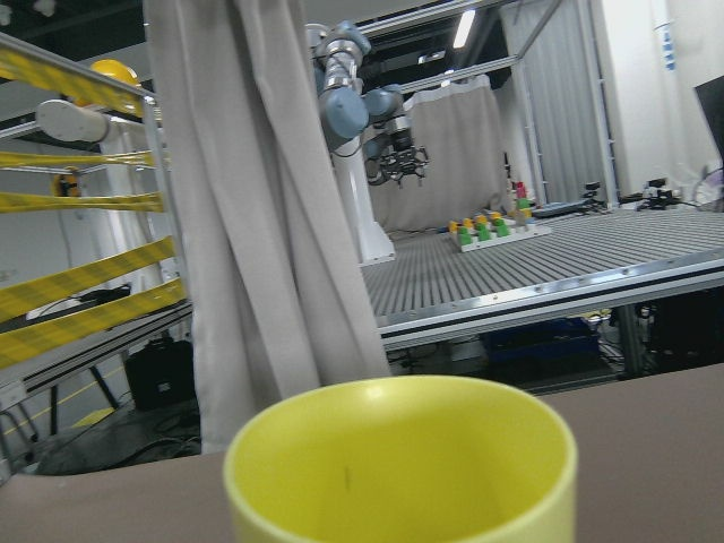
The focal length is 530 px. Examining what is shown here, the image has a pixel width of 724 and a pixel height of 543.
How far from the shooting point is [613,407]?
1.257ft

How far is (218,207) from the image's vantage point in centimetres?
95.8

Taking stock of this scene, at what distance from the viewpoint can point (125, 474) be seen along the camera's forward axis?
1.505ft

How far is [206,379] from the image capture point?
1.010 m

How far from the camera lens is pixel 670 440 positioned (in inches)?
12.82

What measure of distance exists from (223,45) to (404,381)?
969mm

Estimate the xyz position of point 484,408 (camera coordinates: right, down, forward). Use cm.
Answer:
(3.0, 3.3, 12.9)

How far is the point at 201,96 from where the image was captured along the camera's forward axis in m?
0.951

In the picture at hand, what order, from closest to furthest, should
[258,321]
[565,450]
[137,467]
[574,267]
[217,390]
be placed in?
[565,450]
[137,467]
[258,321]
[217,390]
[574,267]

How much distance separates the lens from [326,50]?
1.630 meters

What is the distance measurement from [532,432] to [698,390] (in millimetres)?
336

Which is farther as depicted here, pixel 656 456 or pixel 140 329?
pixel 140 329

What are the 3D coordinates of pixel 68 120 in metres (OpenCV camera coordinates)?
(-1.069, -0.561, 1.910)

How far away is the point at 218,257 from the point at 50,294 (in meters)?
0.812

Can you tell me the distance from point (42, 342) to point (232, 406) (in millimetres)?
759

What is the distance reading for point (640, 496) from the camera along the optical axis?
280 millimetres

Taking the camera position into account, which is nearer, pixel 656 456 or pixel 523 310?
pixel 656 456

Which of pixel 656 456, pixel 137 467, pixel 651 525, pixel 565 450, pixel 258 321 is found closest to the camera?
pixel 565 450

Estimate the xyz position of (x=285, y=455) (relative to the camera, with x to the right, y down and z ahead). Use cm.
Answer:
(-1.8, 4.3, 12.5)

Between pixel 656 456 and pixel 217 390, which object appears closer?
pixel 656 456

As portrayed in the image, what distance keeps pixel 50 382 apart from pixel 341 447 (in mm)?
1540

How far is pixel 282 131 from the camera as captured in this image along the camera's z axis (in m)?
0.957

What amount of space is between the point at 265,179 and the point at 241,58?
230 millimetres
